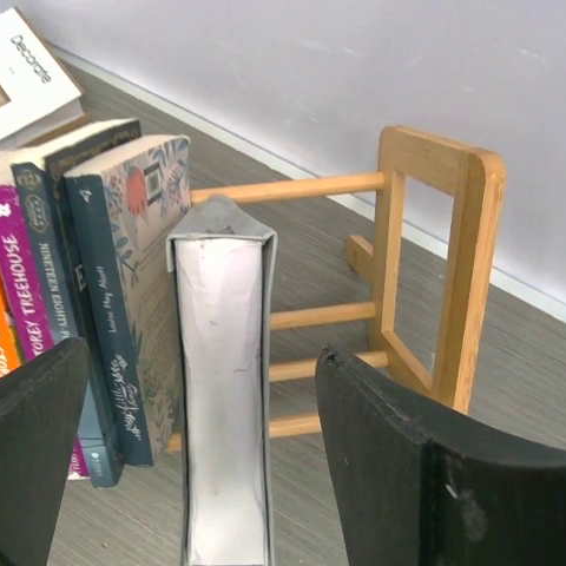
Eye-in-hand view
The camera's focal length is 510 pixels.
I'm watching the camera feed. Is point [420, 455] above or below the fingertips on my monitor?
below

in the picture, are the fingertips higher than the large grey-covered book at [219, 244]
no

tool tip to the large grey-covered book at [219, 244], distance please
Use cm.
5.0

